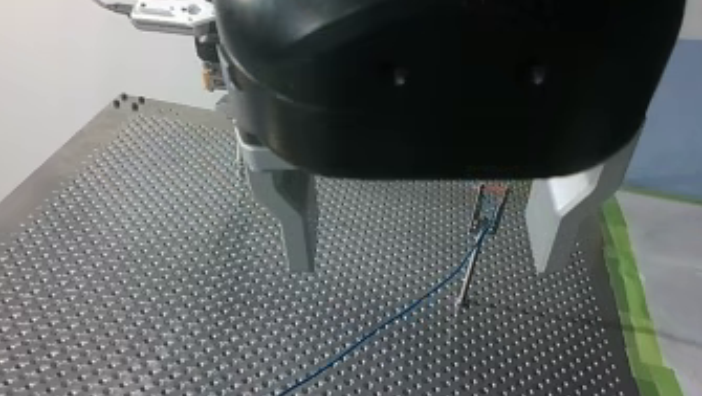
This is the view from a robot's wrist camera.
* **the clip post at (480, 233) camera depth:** 71.1 cm
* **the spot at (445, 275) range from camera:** 80.9 cm
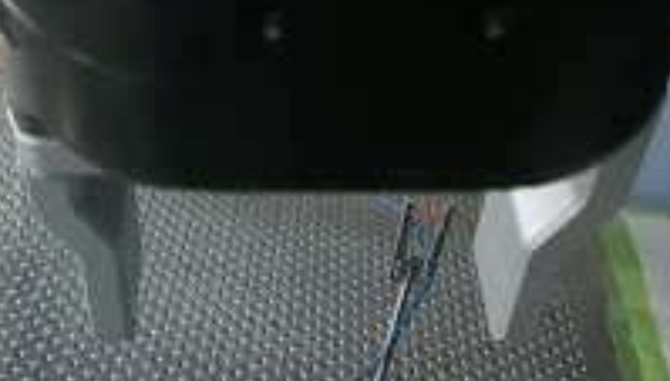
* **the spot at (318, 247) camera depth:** 93.9 cm
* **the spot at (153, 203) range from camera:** 94.9 cm
